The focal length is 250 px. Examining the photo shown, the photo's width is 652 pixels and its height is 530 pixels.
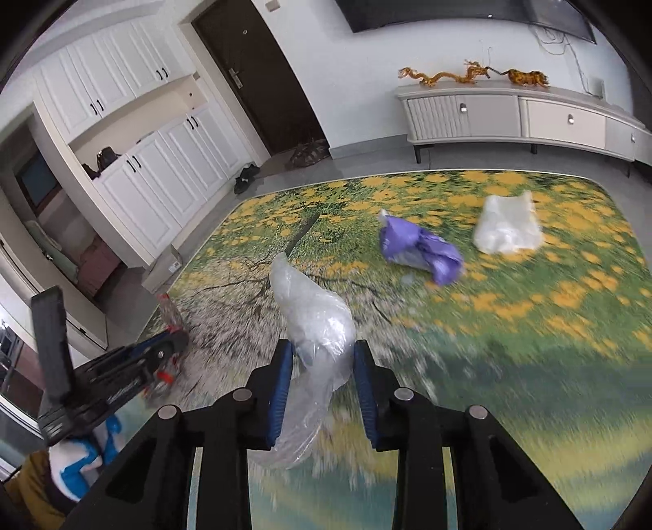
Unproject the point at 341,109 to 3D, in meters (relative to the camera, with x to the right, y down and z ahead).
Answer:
(0.126, -1.115, 1.325)

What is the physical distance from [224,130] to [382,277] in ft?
8.524

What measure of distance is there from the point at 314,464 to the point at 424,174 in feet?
1.024

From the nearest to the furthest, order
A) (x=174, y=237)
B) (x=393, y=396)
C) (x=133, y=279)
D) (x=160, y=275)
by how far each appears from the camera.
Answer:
(x=393, y=396), (x=160, y=275), (x=174, y=237), (x=133, y=279)

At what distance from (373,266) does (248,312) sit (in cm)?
12.3

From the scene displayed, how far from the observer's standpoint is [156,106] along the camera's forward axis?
60.04 inches

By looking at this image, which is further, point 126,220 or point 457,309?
point 126,220

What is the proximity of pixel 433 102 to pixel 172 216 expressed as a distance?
194.2 centimetres

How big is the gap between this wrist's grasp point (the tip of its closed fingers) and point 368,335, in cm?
4.7

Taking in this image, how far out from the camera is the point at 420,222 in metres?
0.216

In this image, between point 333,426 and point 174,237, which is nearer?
point 333,426

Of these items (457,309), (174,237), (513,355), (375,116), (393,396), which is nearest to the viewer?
(393,396)

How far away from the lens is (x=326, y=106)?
133.9cm

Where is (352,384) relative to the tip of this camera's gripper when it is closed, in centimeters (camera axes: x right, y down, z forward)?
(1.8, 2.6, 1.8)

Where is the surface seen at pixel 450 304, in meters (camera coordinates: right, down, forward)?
(0.087, 0.014, 0.153)

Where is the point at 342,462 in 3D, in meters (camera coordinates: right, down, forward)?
(0.012, 0.101, 0.115)

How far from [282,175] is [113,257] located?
231.5 cm

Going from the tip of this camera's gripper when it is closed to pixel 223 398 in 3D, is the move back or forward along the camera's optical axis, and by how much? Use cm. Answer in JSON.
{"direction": "back", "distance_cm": 5.5}

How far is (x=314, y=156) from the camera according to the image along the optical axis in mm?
1681

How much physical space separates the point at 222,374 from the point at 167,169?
2084 mm

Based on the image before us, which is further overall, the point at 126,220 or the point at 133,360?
the point at 126,220

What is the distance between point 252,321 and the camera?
22.1 cm

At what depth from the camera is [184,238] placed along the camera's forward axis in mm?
1829

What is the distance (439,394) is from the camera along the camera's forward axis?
119mm

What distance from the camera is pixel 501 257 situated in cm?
15.6

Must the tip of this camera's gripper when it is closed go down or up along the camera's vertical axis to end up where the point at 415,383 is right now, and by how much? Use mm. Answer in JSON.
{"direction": "down", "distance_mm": 21}

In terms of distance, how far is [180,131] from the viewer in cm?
163.2
